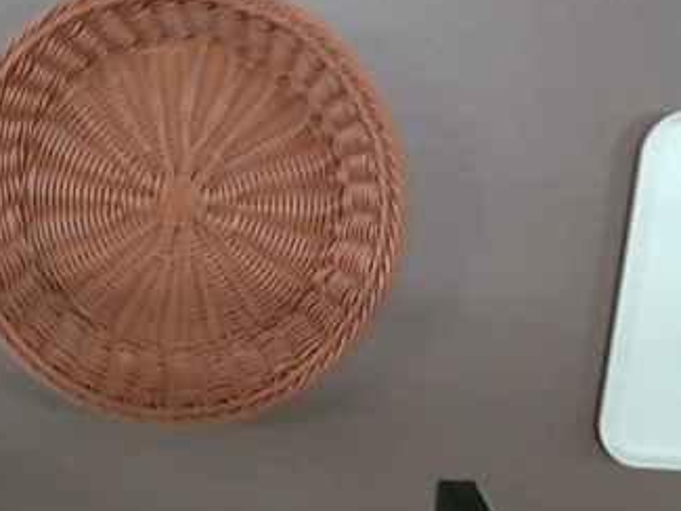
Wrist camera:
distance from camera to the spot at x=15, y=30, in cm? Roughly 52.7 cm from the viewpoint.
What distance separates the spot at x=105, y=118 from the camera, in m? Roughly 0.535 m from the viewpoint.
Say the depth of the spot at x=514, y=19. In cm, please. Looks like 57.0 cm.
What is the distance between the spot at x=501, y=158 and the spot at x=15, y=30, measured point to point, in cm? Somewhere around 34.8 cm.
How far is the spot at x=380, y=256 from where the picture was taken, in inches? Approximately 20.8 in.
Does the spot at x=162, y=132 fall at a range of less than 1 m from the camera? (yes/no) Yes.
